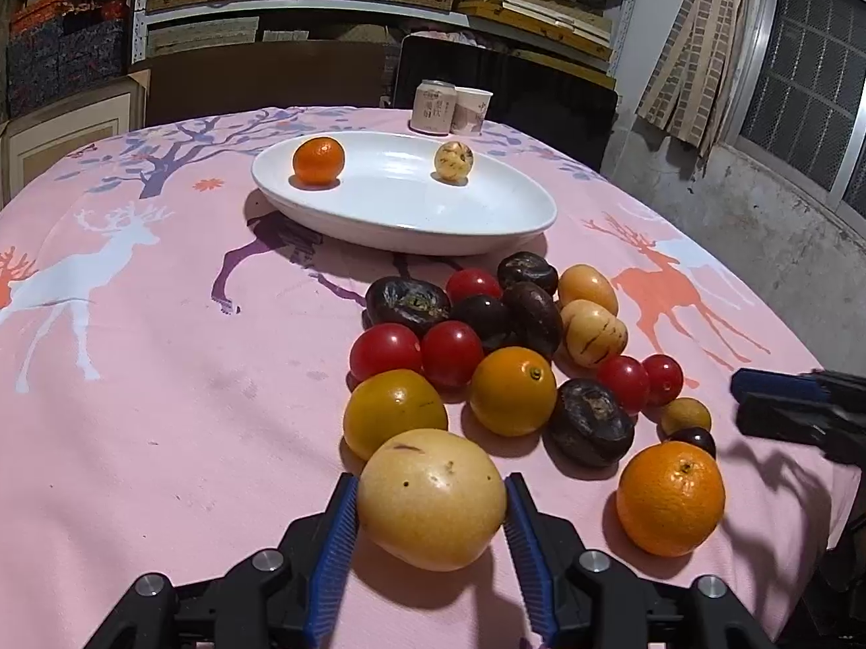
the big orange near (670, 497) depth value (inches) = 4.9
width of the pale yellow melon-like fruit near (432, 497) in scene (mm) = 41
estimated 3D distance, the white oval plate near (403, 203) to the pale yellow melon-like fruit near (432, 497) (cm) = 28.5
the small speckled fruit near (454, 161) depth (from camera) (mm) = 355
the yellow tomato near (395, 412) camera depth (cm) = 13.6
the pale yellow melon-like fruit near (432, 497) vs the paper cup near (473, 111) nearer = pale yellow melon-like fruit
